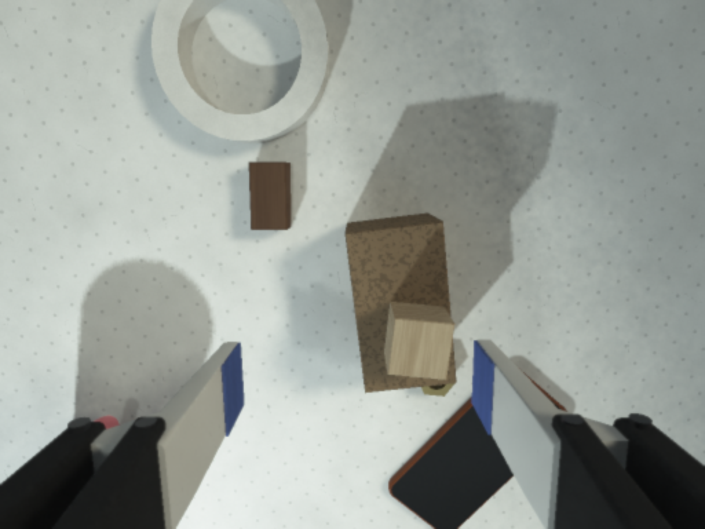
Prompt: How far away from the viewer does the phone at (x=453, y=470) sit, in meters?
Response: The camera is 0.348 m from the phone at (x=453, y=470).

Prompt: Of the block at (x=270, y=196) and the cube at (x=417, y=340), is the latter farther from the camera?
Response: no

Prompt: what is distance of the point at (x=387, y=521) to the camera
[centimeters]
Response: Roughly 36.7 cm from the viewpoint.

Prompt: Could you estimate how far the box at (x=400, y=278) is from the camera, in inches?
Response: The depth is 10.5 in.

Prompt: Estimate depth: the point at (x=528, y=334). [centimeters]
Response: Somewhere near 33.4 cm.

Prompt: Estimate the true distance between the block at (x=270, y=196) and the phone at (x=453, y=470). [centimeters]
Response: 24.9 cm

